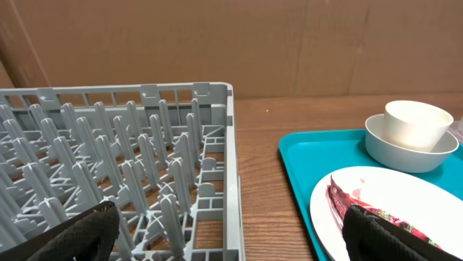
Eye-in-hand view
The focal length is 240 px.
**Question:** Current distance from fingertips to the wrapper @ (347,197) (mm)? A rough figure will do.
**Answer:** 236

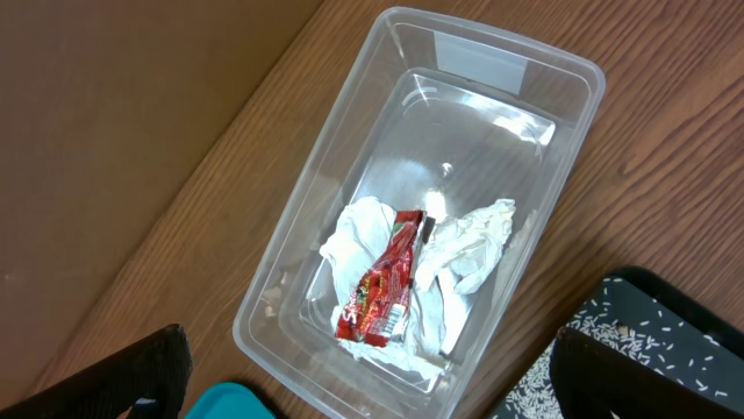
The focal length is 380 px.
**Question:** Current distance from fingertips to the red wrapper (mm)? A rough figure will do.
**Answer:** 253

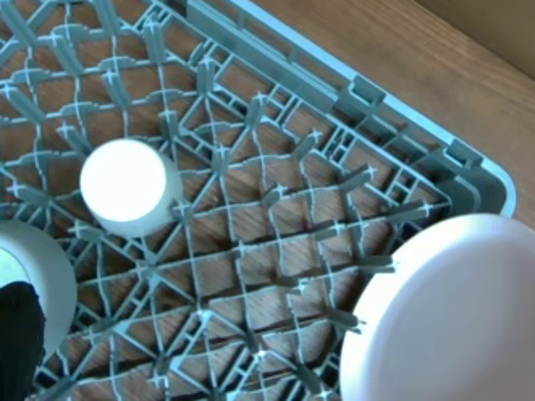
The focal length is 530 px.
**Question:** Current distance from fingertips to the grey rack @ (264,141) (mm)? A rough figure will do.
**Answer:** 400

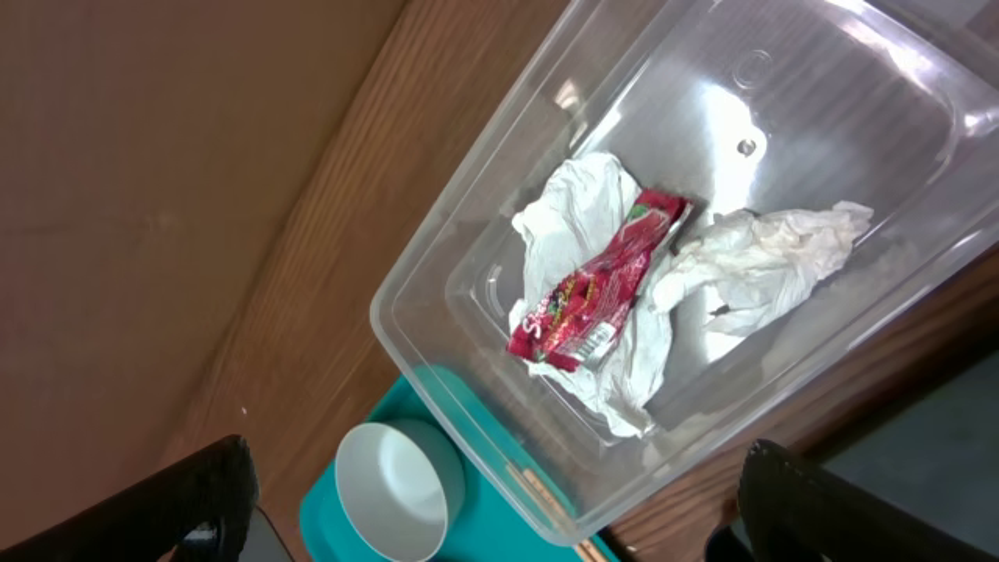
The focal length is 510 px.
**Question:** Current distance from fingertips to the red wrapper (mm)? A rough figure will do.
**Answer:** 224

